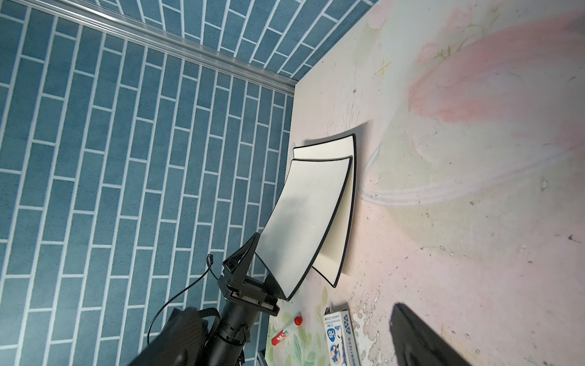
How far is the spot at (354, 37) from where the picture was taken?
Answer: Approximately 16.2 in.
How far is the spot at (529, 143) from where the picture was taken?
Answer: Approximately 6.9 in.
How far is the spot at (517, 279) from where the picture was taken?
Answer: Approximately 6.7 in.
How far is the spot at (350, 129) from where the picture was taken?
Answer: Approximately 15.1 in.
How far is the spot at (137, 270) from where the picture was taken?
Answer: Approximately 20.3 in.
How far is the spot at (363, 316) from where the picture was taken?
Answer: Approximately 11.8 in.
